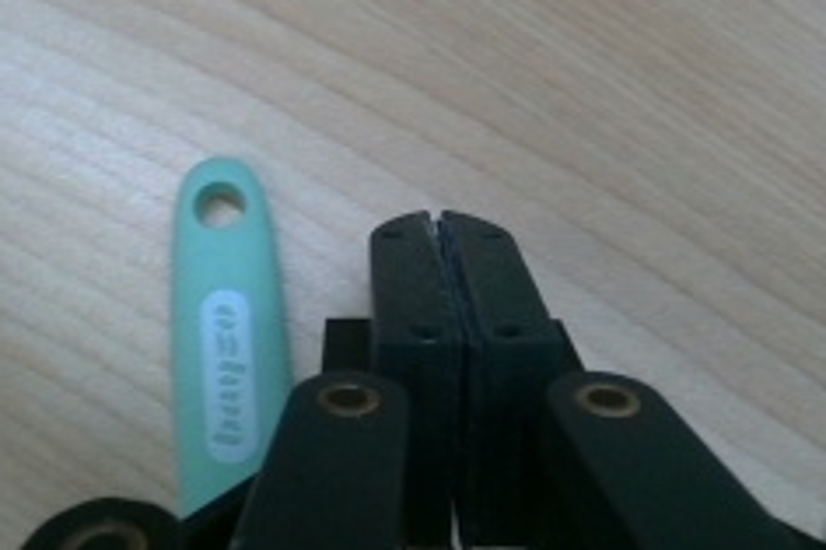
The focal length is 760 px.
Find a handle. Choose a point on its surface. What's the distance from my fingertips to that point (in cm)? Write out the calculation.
Where the fingertips would meet: pixel (429, 271), depth ≈ 11.2 cm
Handle: pixel (229, 334), depth ≈ 11.6 cm
Ahead = object depth − fingertip depth = 11.6 − 11.2 = 0.4 cm
Right of the fingertips ≈ -3.0 cm
Down from the fingertips ≈ 1.0 cm
Total distance = √(ahead² + right² + down²) = √(0.4² + (-3.0)² + 1.0²) = 3.2 cm
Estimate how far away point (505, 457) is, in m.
0.078
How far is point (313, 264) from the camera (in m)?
0.123
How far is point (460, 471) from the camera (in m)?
0.079
